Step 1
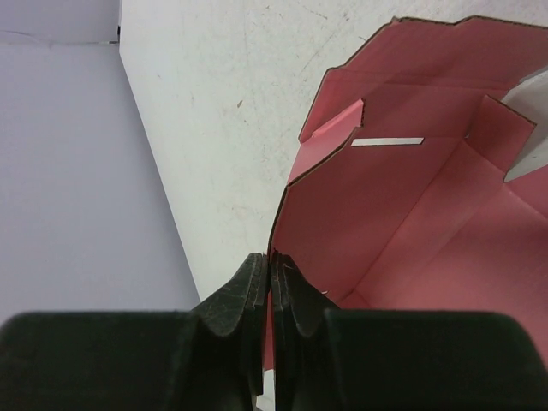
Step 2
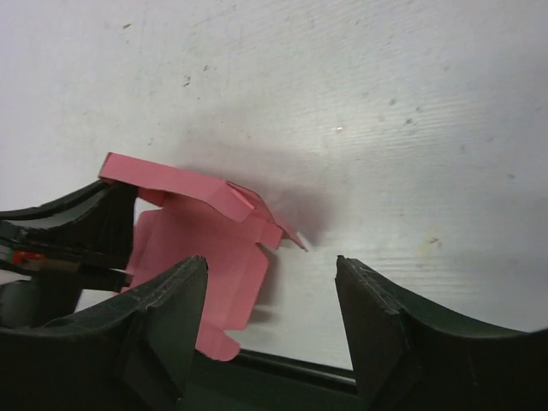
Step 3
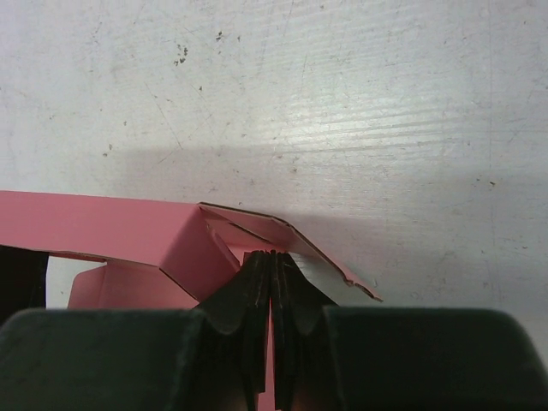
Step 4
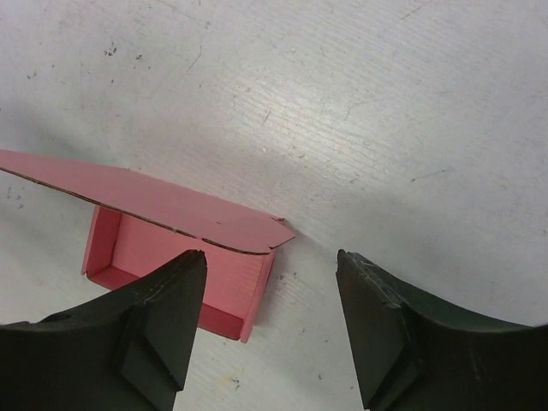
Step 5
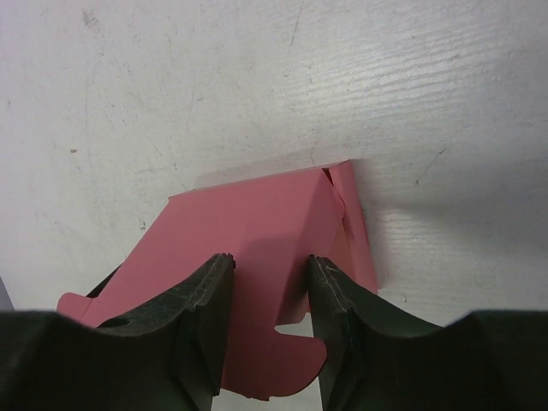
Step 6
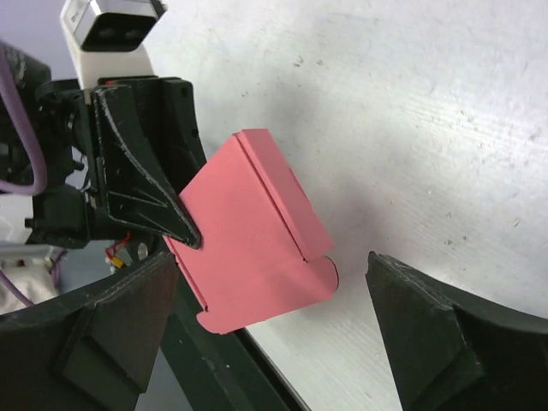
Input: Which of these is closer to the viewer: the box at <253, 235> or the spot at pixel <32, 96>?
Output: the box at <253, 235>
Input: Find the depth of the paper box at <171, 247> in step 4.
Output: 0.247 m
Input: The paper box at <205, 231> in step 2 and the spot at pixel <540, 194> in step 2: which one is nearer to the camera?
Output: the spot at pixel <540, 194> in step 2
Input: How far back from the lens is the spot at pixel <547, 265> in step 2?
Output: 0.200 m
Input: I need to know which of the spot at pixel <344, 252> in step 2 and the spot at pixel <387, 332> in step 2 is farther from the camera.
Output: the spot at pixel <344, 252> in step 2
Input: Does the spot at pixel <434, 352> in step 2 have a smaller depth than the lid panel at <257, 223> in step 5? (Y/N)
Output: Y
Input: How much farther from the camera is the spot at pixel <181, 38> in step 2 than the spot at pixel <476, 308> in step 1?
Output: 0.175 m
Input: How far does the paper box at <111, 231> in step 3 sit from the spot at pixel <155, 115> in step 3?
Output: 0.120 m
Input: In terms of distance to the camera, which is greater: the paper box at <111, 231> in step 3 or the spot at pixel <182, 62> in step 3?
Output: the spot at pixel <182, 62> in step 3
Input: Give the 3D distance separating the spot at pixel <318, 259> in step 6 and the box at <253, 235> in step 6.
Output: 0.043 m
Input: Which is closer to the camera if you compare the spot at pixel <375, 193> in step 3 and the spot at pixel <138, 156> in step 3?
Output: the spot at pixel <375, 193> in step 3
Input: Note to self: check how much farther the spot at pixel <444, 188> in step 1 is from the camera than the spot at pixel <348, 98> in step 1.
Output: 0.044 m
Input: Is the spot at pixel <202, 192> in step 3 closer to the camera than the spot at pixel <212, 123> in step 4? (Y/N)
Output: Y
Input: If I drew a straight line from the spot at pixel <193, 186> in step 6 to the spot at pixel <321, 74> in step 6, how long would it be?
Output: 0.167 m
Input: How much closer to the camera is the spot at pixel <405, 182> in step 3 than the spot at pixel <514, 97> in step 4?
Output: 0.046 m
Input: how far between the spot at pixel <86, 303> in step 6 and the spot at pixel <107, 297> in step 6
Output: 0.006 m
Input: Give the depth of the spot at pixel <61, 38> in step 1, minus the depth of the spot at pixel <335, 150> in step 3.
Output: 0.511 m
